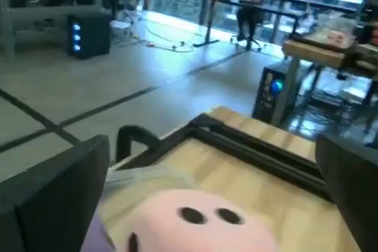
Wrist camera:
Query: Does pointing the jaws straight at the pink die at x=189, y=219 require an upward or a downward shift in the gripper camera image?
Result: down
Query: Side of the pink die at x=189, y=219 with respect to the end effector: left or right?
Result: left
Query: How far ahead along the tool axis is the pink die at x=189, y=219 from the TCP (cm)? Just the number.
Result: 3.0
